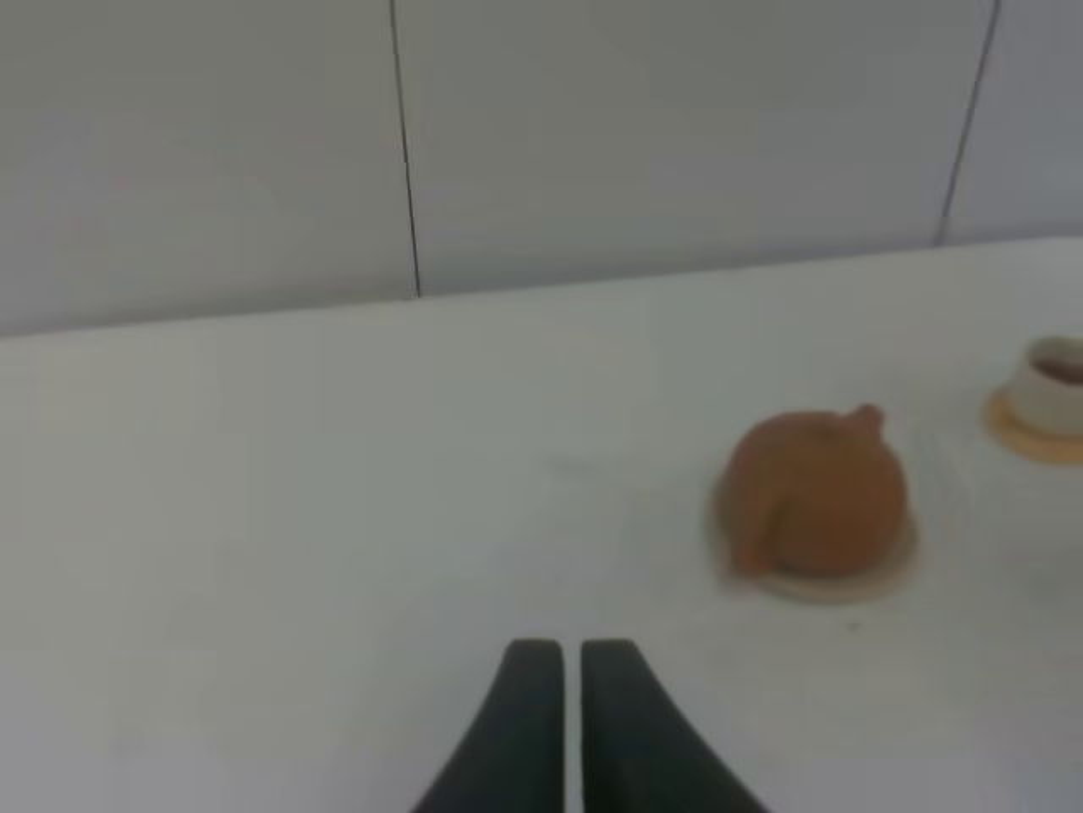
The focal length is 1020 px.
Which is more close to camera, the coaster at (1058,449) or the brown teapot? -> the brown teapot
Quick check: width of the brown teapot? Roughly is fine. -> approx. 94 millimetres
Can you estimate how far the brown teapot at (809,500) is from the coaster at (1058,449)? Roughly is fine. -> approx. 194 millimetres
